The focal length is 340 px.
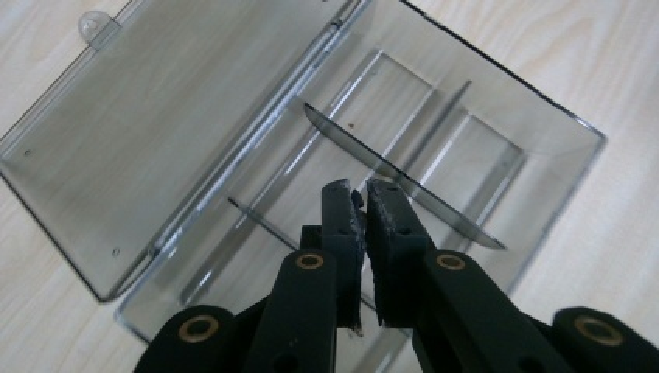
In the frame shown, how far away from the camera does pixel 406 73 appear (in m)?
0.196

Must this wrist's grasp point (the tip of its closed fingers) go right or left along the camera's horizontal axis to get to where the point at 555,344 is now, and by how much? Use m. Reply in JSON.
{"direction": "right", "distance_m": 0.030}

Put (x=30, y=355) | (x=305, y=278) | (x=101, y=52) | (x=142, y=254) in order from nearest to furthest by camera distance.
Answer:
1. (x=305, y=278)
2. (x=142, y=254)
3. (x=30, y=355)
4. (x=101, y=52)

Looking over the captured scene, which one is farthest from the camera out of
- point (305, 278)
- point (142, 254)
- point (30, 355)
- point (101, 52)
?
point (101, 52)

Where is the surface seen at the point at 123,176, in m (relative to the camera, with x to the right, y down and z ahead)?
(-0.114, -0.006, 0.185)

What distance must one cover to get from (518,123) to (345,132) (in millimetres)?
102

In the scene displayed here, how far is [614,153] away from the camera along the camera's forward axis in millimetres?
194

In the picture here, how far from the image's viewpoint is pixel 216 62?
195mm

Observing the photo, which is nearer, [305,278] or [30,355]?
[305,278]

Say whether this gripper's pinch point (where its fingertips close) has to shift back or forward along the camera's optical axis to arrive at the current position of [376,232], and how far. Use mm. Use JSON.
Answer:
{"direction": "back", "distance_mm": 23}

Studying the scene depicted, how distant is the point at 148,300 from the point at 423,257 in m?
0.158

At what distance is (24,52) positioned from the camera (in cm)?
19.3

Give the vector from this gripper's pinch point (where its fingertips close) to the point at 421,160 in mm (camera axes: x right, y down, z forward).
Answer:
(42, -22, 76)

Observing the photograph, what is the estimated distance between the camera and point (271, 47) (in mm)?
197

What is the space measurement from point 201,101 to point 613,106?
9.48 inches

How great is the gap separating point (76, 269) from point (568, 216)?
0.262m

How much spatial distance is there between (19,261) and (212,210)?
103mm

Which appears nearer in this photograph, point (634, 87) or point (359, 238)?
point (359, 238)

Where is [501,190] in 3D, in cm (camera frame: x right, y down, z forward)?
(9.6, 0.2, 18.9)

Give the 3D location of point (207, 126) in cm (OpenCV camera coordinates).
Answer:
(-6.9, -3.4, 19.0)

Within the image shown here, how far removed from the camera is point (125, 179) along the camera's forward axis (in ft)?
0.606

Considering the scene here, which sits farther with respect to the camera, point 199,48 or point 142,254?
point 199,48

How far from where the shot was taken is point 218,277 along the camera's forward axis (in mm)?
178

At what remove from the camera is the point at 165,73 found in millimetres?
193

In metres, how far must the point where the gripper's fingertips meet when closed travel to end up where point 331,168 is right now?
0.076

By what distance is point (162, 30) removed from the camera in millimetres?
196

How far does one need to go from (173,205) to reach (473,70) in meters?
0.188
